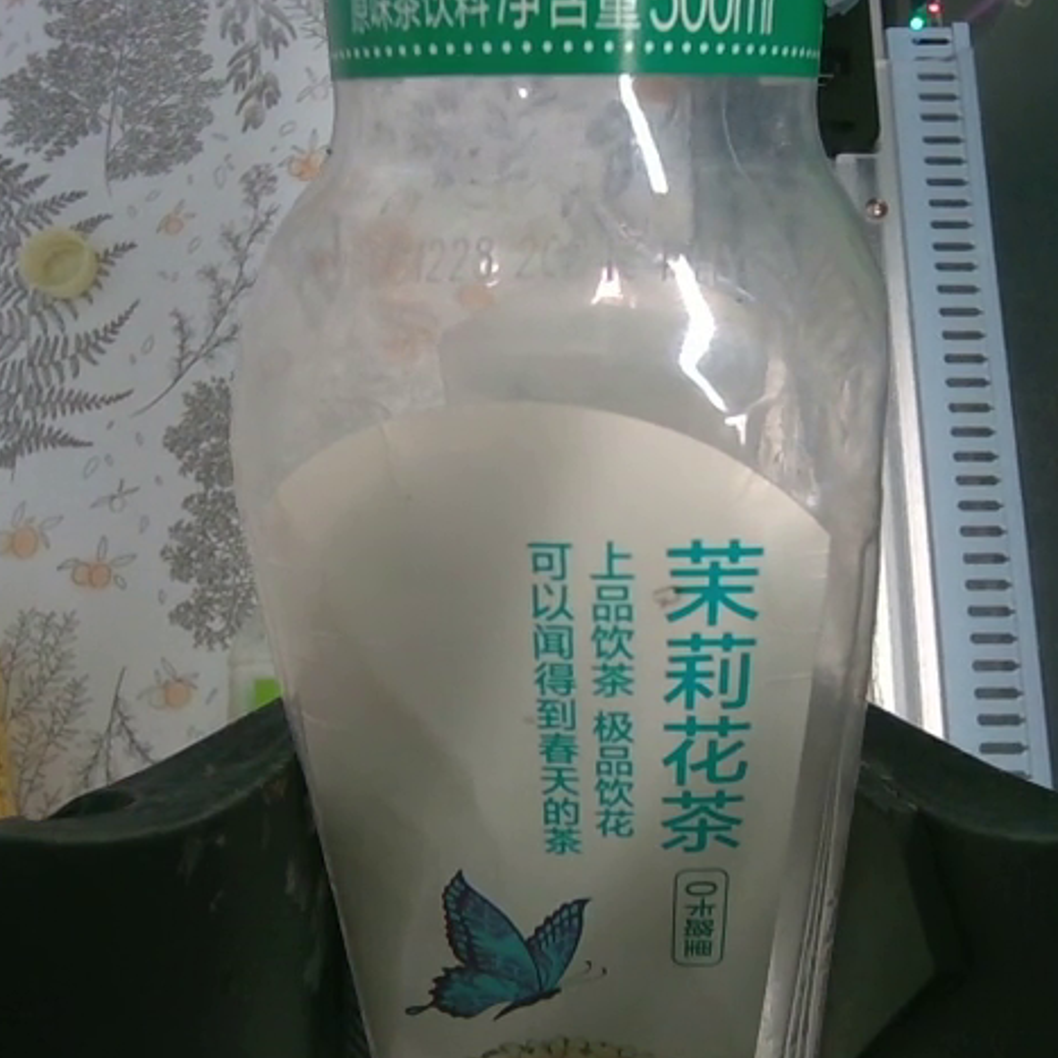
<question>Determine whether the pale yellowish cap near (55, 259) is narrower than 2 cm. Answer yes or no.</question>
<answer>No</answer>
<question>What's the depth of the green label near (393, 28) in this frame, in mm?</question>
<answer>The green label near (393, 28) has a depth from the camera of 64 mm.</answer>
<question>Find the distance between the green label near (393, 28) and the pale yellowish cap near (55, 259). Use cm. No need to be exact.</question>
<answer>The vector from the green label near (393, 28) to the pale yellowish cap near (55, 259) has a length of 41 cm.</answer>
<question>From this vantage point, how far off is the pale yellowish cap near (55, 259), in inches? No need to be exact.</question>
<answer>The pale yellowish cap near (55, 259) appears at a camera distance of 16 in.</answer>
